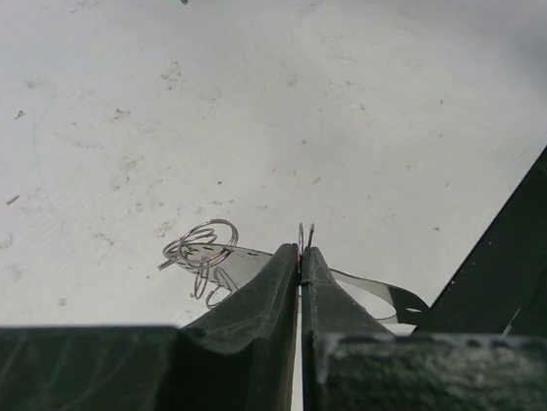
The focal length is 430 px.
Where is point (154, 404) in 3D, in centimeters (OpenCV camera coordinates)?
(-0.9, 1.6, 3.4)

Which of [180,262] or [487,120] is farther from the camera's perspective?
[487,120]

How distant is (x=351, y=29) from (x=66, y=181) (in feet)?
1.135

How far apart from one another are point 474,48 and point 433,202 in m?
0.215

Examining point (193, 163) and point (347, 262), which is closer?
point (347, 262)

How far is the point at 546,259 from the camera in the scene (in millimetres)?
379

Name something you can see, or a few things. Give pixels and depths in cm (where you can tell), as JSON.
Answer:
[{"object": "keyring", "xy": [371, 294]}, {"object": "black base plate", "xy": [540, 270], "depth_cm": 37.4}]

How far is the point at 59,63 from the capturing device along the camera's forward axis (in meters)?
0.467

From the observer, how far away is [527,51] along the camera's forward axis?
482 millimetres

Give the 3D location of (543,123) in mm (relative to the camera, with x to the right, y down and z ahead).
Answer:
(300, -91, 441)

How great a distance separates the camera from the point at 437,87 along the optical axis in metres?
0.459

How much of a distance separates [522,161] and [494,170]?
0.036 metres

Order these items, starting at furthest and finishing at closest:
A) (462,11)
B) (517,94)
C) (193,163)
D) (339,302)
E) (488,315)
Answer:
1. (462,11)
2. (517,94)
3. (193,163)
4. (488,315)
5. (339,302)

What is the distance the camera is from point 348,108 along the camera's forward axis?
44.7cm

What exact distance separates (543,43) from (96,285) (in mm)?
561

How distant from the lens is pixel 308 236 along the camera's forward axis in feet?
1.283

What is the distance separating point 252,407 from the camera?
0.194ft

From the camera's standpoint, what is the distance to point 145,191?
40.9cm
